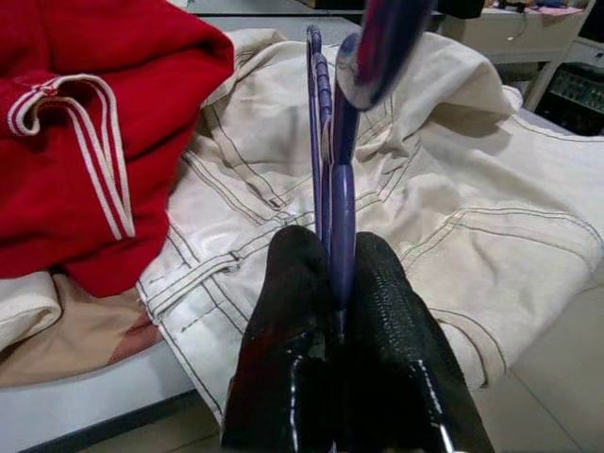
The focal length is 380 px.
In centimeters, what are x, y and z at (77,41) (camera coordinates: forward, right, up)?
(22.9, -13.1, 10.8)

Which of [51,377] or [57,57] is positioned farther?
[57,57]

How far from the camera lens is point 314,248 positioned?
0.079m

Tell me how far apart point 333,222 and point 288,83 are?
0.271 meters

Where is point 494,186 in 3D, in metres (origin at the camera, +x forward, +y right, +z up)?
(0.299, 0.151, 0.030)

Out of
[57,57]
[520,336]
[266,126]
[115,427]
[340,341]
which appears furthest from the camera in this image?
[266,126]

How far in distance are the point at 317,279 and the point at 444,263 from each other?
183 mm

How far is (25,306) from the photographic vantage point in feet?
0.580

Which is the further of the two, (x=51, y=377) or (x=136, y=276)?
(x=136, y=276)

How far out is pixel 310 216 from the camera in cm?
22.5

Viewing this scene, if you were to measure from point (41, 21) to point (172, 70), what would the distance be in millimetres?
72

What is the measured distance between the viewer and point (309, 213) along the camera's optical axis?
228 millimetres

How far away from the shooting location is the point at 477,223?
26.5cm

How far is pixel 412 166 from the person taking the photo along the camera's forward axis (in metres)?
0.304

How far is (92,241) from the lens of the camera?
0.194m

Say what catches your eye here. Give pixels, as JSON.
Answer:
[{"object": "hanger", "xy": [332, 202]}]

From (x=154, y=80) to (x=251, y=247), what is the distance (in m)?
0.119

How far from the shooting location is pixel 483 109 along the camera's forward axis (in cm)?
33.9
